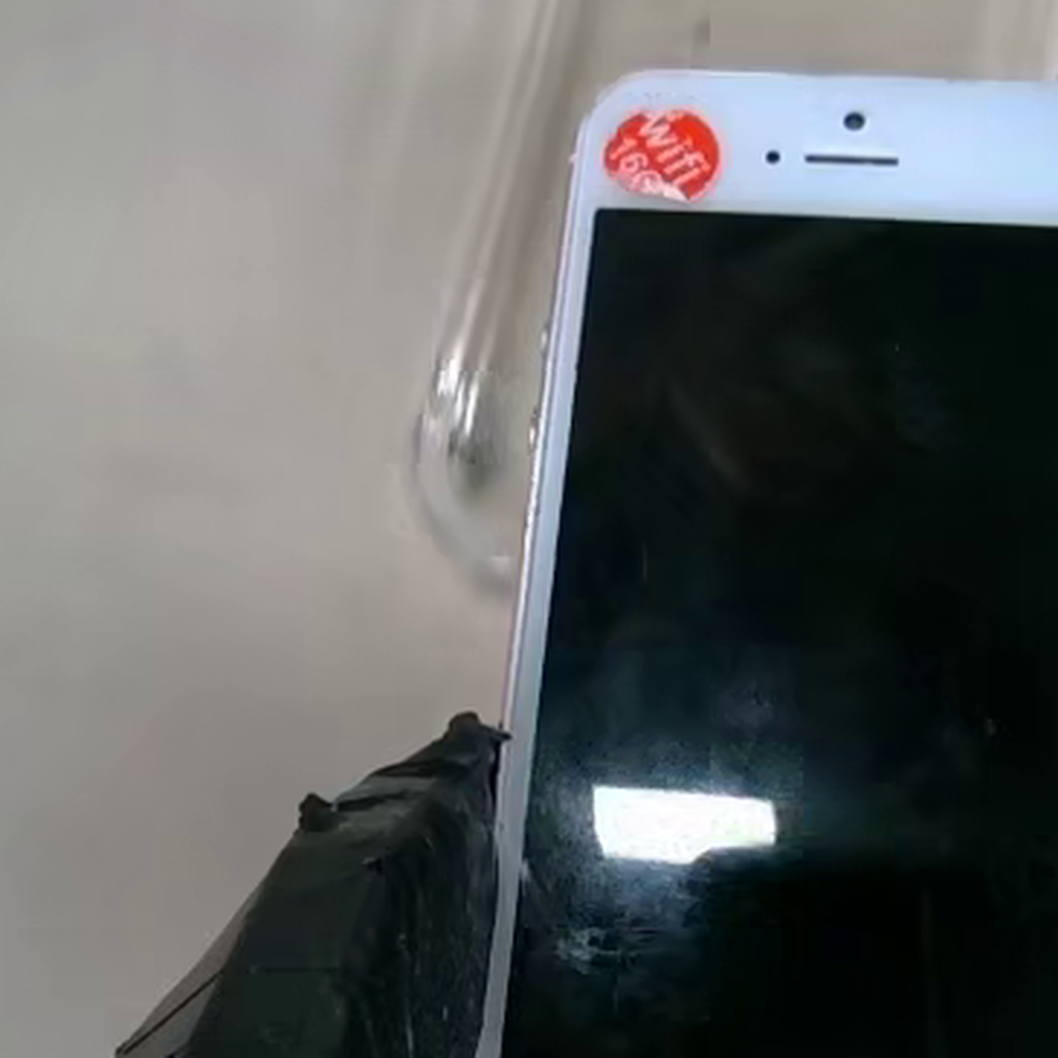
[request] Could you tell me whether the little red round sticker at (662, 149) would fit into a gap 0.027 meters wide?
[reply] yes
